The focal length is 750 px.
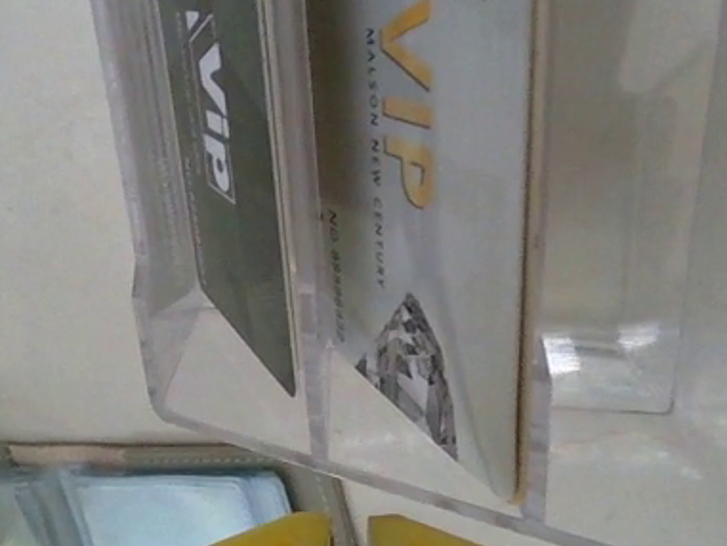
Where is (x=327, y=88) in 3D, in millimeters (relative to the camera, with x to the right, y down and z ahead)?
(-5, -26, 106)

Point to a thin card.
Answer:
(443,203)

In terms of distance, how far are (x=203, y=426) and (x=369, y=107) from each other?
0.114m

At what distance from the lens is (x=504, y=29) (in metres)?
0.077

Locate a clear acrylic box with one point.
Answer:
(726, 300)

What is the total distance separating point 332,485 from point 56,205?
95mm

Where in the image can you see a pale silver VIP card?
[430,165]

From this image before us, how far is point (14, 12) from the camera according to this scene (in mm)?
159

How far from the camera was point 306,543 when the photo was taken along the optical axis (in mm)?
80

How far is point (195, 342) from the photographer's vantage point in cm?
17.8

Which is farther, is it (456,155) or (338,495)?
(338,495)

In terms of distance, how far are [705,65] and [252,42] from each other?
7.4 centimetres

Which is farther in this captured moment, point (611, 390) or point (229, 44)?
point (611, 390)

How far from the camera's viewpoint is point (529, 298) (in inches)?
3.43

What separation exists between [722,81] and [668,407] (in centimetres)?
6.3

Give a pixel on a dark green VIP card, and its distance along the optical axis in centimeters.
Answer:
[212,146], 12.6 centimeters

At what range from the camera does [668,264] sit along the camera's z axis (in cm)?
13.8

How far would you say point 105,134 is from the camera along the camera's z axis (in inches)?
6.47

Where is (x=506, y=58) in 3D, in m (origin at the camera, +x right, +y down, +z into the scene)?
(0.015, -0.022, 0.078)

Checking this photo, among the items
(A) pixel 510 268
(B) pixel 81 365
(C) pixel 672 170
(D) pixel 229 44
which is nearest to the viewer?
(A) pixel 510 268

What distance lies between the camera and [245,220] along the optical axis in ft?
0.402
